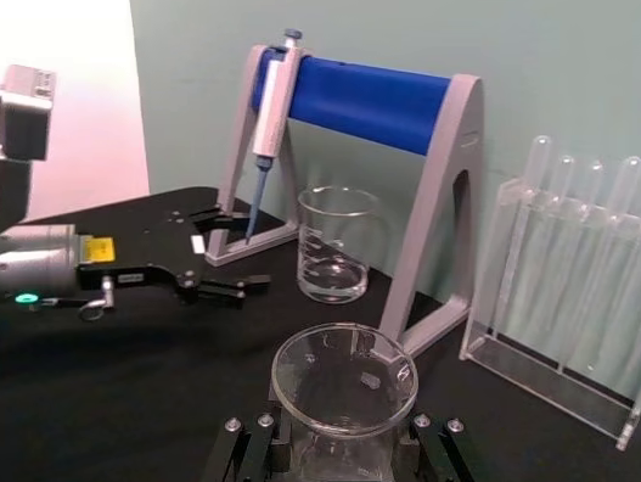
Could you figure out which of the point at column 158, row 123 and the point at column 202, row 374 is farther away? point at column 158, row 123
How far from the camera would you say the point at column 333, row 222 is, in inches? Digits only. 20.1
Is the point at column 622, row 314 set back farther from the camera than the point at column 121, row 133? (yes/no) no
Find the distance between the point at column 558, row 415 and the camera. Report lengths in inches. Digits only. 16.5
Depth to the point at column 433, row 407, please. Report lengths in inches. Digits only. 16.7
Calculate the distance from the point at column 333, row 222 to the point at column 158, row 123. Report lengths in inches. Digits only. 24.9
